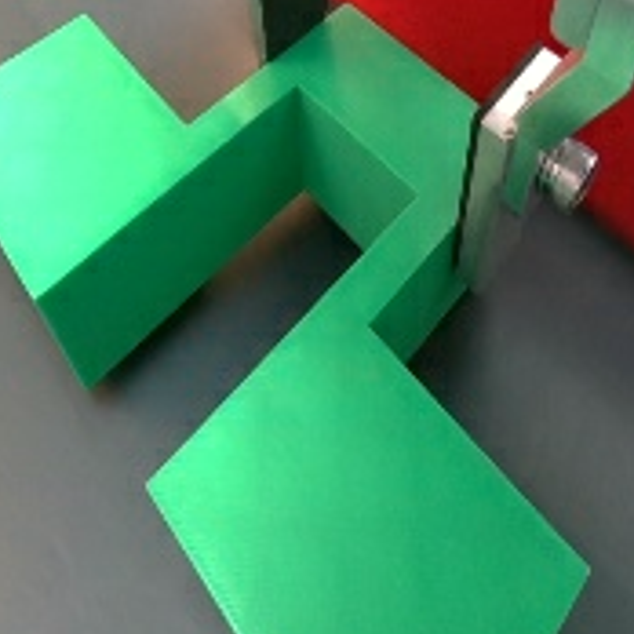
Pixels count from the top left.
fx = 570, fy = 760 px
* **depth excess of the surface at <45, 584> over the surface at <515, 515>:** 2.8 cm.
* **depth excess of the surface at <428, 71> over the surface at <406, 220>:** 2.4 cm.
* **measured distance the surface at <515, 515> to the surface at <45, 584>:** 10.2 cm.
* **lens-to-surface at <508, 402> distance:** 14.4 cm.
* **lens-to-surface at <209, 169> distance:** 14.8 cm.
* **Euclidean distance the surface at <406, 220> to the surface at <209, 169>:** 5.2 cm.
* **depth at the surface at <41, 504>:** 14.0 cm.
